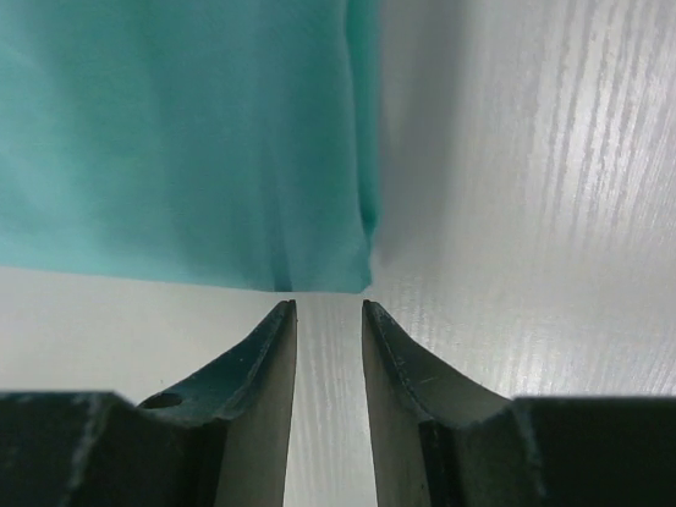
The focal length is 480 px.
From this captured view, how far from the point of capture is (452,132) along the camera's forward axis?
134 millimetres

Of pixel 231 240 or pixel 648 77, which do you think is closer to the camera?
pixel 648 77

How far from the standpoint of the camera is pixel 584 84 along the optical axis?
120 mm

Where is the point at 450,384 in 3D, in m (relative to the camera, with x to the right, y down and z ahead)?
(0.019, 0.022, 0.082)

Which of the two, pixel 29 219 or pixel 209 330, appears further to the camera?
pixel 209 330

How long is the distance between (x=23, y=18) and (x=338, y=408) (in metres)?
0.175

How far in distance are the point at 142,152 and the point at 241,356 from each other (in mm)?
84

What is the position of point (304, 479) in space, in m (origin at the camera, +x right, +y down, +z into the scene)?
(-0.017, 0.116, 0.243)

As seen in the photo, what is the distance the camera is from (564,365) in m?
0.167

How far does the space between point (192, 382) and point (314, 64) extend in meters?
0.084

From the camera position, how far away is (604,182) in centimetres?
13.2

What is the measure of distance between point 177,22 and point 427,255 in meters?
0.099

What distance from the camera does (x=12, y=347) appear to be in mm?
245

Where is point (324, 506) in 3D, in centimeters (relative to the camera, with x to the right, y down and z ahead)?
(-0.7, 13.4, 25.2)

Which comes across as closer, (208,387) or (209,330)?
(208,387)

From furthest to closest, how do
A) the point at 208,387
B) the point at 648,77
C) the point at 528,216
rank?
the point at 528,216, the point at 648,77, the point at 208,387

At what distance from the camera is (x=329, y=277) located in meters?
0.162

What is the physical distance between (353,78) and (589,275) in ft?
0.304

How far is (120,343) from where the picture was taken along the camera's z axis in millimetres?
221

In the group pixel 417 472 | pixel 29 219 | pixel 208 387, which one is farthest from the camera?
pixel 29 219

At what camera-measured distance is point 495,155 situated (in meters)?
0.135

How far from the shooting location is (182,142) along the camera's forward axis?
0.145 metres

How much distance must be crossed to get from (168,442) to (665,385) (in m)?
0.175
